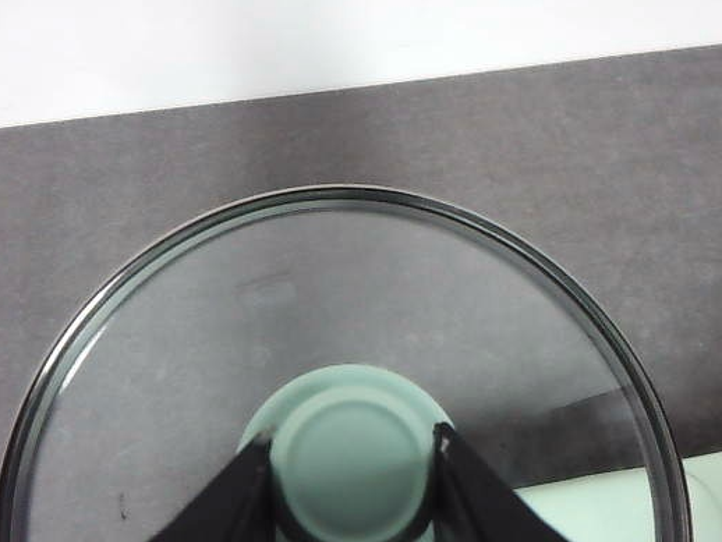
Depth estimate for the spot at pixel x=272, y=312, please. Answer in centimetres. 40.7 centimetres
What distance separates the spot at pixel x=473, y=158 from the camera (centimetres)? 47.8 centimetres
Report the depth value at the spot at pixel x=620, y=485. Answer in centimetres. 26.4 centimetres
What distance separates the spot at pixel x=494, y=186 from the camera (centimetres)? 46.9 centimetres
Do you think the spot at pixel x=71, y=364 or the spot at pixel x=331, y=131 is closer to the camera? The spot at pixel x=71, y=364
